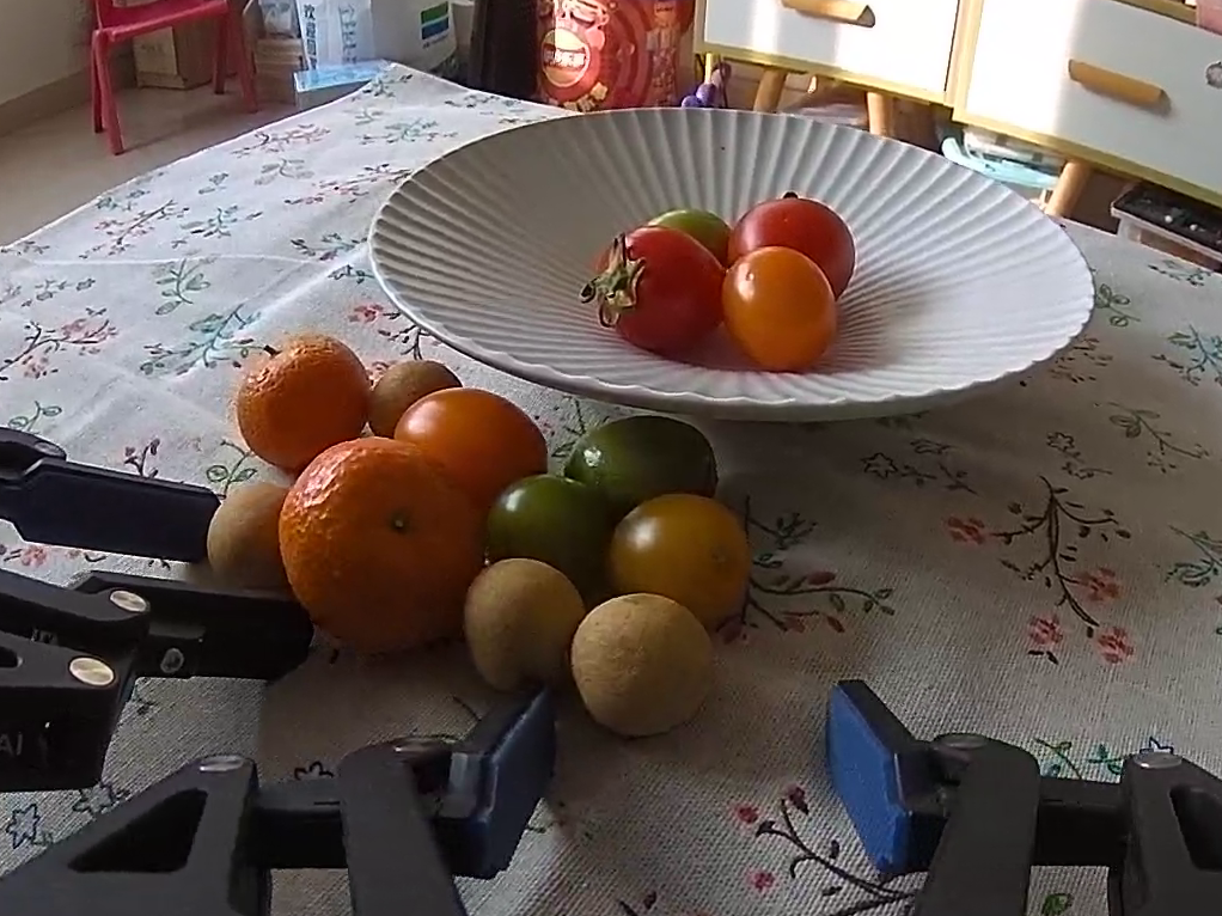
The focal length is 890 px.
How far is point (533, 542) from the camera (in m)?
0.175
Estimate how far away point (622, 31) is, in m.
1.255
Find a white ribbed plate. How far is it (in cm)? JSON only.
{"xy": [970, 289], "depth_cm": 25.4}
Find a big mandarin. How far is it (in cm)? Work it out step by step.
Pixel: (379, 537)
Opposite edges: (346, 642), (412, 446)
Size in the image = sqrt((412 - 346)**2 + (642 - 446)**2) = 207 px
Actual size ~ 4.0 cm
Distance = focal length * actual size / size in the image = 890 * 4.0 / 207 = 17.2 cm
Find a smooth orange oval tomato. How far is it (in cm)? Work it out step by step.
Pixel: (777, 300)
Opposite edges: (723, 308), (836, 308)
Size in the image = 836 - 723 = 113 px
Actual size ~ 2.9 cm
Distance = focal length * actual size / size in the image = 890 * 2.9 / 113 = 22.8 cm
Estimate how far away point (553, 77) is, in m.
1.327
